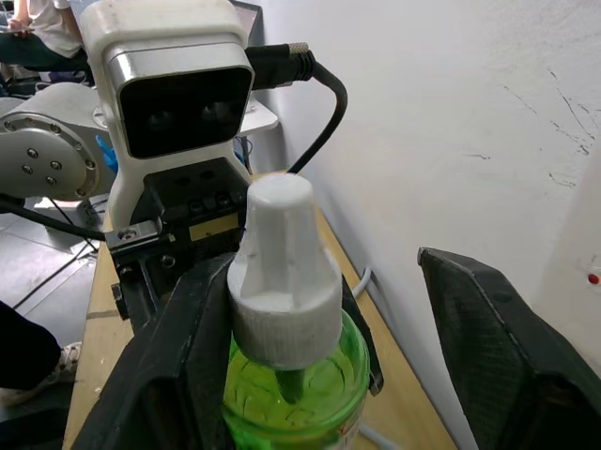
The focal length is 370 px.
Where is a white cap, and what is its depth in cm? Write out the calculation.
Pixel: (282, 272)
Endpoints: (279, 172), (287, 370)
Size in the image = sqrt((287 - 279)^2 + (370 - 172)^2) = 198 px
Physical size ≈ 4.7 cm
Depth = focal length * physical size / size in the image = 370 * 4.7 / 198 = 8.8 cm
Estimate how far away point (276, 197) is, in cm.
7.6
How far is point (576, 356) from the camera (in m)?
0.06
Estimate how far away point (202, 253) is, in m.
0.15
